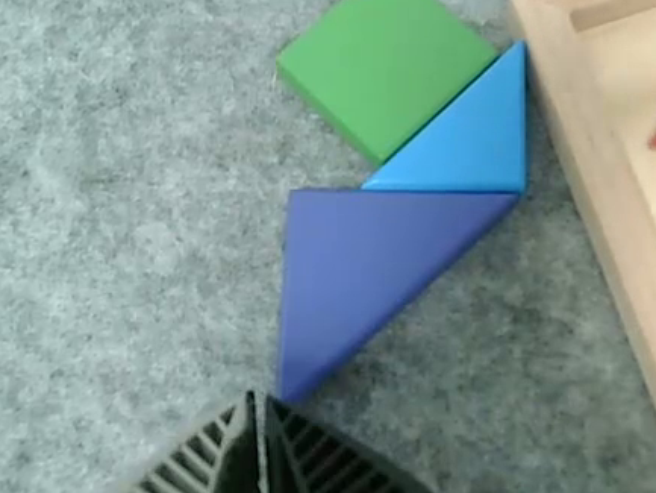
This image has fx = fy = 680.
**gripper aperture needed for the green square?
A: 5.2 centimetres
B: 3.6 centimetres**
B

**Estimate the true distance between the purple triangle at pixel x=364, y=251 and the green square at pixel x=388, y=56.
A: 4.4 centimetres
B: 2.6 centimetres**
A

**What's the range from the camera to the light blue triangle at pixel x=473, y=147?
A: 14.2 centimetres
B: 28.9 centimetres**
A

